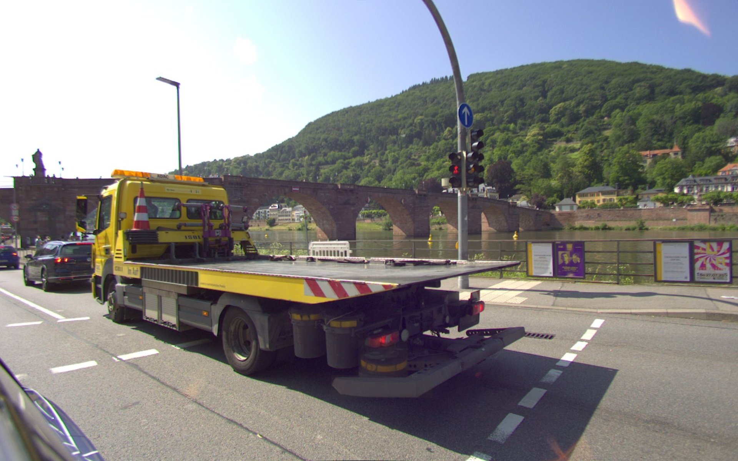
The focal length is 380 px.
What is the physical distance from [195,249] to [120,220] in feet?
4.75

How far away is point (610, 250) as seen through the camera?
9.17m

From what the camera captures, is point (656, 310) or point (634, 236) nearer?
point (656, 310)

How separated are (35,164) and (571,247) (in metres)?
78.3

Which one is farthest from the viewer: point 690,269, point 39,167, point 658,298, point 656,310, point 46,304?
point 39,167

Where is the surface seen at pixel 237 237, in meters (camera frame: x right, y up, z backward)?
(-2.45, -0.17, -7.46)

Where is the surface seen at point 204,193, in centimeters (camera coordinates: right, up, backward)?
(-309, 68, -744)

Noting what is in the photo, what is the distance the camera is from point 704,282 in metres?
8.25

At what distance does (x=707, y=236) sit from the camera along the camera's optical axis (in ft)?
26.8

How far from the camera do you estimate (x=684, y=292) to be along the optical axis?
7.42 m

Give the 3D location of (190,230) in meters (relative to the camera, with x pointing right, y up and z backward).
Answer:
(-3.10, -0.03, -6.89)

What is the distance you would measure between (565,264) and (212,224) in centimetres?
834

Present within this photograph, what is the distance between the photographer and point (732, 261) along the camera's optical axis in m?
8.00

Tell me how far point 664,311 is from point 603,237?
3.17 meters

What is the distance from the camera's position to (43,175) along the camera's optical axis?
2422 inches

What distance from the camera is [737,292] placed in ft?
23.3

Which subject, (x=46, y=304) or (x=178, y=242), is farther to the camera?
(x=46, y=304)

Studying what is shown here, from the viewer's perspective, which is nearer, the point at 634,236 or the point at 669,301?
the point at 669,301

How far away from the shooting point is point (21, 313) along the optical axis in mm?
7865

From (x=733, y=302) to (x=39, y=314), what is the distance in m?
12.6

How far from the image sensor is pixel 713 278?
8.17 meters

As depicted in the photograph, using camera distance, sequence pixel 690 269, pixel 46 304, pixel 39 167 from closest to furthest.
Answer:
pixel 690 269
pixel 46 304
pixel 39 167

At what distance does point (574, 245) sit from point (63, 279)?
1392 centimetres
